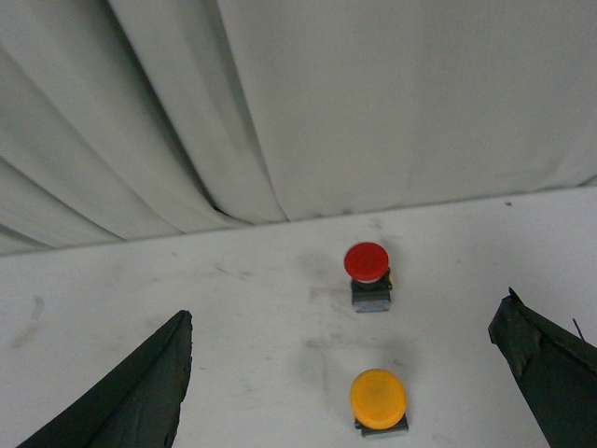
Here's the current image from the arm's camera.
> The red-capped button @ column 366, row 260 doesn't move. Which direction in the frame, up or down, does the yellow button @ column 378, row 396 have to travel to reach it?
Up.
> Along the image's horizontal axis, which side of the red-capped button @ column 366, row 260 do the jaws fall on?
Left.
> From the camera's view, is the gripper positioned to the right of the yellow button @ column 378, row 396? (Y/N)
N.
